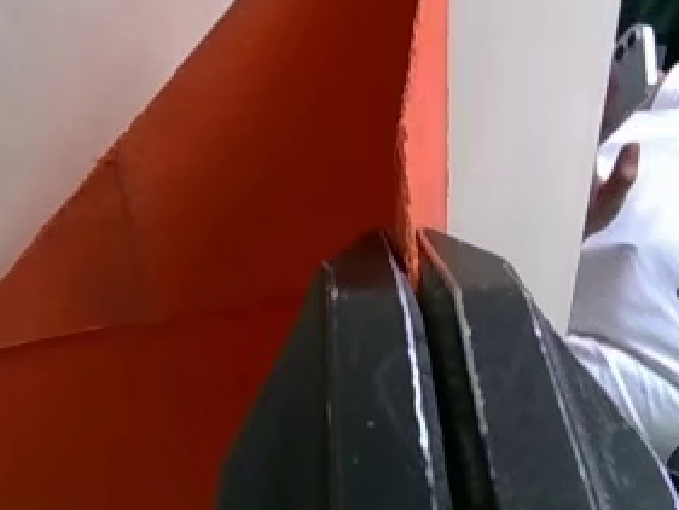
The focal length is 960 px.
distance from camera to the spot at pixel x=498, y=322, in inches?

The camera's distance to the spot at pixel x=498, y=322 comes out to 2.9 inches.

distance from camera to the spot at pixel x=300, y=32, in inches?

The camera's distance to the spot at pixel x=300, y=32 comes out to 4.0 inches.

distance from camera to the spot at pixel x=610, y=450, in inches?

The camera's distance to the spot at pixel x=610, y=450 comes out to 2.6 inches.

